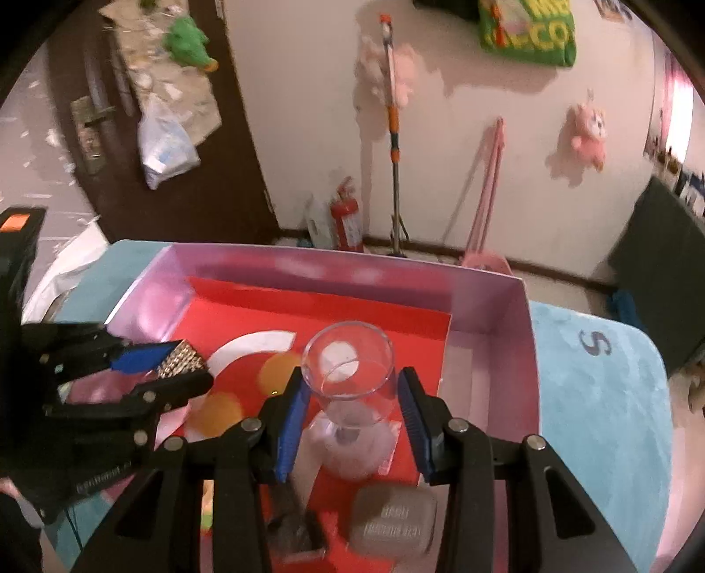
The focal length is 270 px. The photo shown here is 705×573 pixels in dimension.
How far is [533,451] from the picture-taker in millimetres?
59

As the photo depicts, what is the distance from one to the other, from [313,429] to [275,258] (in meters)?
0.13

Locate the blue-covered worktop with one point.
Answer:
(595,397)

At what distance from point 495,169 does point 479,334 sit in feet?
3.04

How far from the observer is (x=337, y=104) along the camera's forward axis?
0.84m

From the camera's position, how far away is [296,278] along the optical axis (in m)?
0.21

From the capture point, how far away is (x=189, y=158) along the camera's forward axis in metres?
0.65

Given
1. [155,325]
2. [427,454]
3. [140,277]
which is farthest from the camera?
[155,325]

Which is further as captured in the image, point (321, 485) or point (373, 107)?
point (373, 107)

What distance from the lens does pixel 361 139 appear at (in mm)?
944

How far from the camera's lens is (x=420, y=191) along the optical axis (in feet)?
3.46

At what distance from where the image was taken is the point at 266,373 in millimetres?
185

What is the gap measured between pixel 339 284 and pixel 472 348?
4.51 inches

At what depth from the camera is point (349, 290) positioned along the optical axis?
201 mm

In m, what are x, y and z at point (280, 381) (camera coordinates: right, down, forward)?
(-0.051, 0.053, 0.179)

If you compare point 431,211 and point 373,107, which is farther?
point 431,211

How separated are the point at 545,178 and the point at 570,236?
329mm

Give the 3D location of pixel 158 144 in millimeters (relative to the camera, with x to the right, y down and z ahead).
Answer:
(-577, -479, 536)
